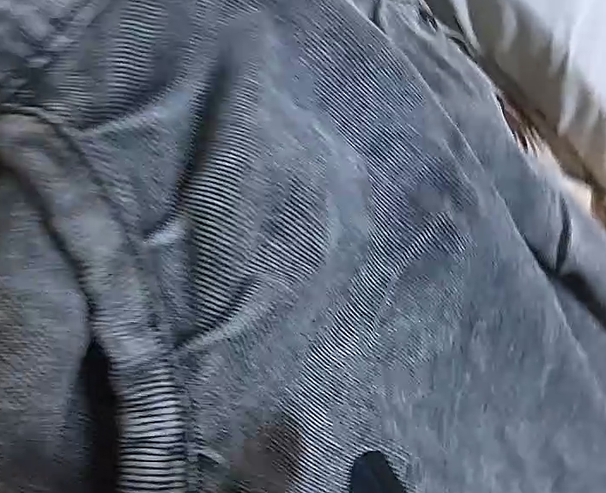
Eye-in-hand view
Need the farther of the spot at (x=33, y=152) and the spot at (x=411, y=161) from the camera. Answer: The spot at (x=411, y=161).
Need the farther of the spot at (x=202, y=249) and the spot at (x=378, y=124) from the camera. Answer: The spot at (x=378, y=124).
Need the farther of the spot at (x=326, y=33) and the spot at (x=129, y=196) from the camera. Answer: The spot at (x=326, y=33).
